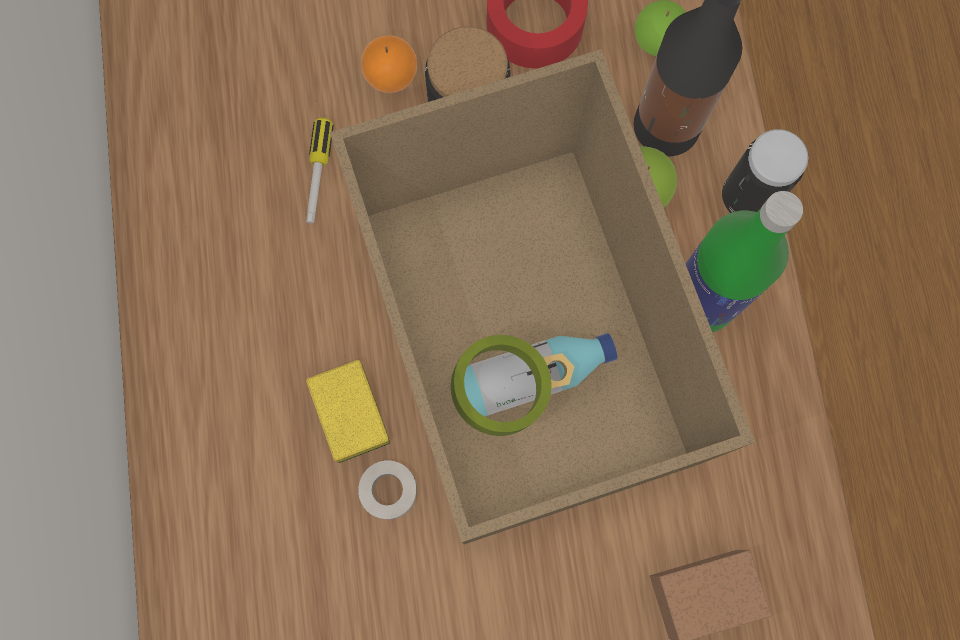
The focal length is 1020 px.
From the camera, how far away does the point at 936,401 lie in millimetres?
1900

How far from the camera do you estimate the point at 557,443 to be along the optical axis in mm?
1076

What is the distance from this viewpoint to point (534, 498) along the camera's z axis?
1.063m

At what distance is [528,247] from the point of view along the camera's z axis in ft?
3.685

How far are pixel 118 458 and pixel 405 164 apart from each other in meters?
0.419

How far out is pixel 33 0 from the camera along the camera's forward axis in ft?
3.211

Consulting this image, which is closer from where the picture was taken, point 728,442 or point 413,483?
point 728,442

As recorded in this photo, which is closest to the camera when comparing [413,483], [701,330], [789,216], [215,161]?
[789,216]

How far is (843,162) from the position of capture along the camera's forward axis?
6.576ft

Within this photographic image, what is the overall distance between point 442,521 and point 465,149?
38.3cm

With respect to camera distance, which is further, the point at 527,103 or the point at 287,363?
the point at 287,363

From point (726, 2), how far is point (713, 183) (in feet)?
0.984

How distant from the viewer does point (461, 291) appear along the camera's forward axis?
1.112 metres

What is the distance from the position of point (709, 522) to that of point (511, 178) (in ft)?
1.403

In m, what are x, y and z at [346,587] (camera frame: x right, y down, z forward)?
(-0.136, 0.273, 1.045)

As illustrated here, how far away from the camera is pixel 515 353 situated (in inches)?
39.95

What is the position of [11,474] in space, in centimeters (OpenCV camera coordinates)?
(-36.3, 12.0, 79.3)
